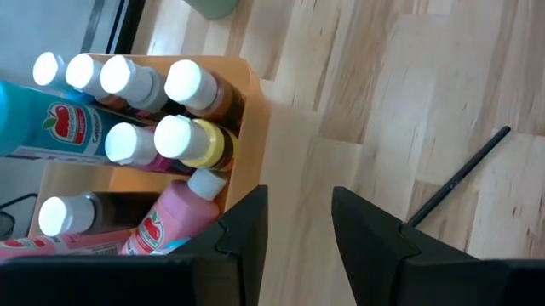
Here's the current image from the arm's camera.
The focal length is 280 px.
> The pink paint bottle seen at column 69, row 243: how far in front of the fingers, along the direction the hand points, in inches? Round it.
3 in
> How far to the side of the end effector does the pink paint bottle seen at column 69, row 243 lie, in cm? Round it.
Left: 18 cm
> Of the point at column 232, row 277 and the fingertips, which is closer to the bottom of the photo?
The point at column 232, row 277
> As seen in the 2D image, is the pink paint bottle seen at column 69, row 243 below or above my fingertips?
Below
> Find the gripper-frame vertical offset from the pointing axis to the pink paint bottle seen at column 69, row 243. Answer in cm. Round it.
Down: 9 cm
